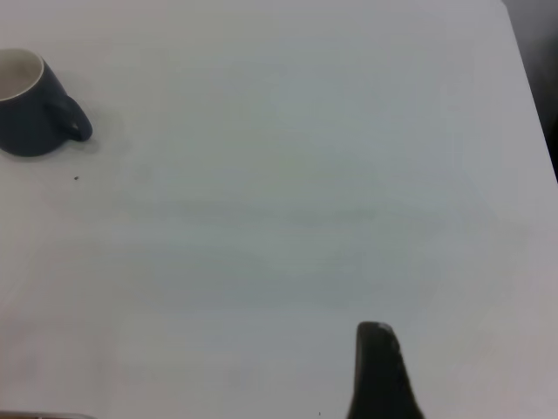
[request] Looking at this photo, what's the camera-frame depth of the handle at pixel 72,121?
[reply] Looks like 0.564m.
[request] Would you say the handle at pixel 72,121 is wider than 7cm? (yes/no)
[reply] no
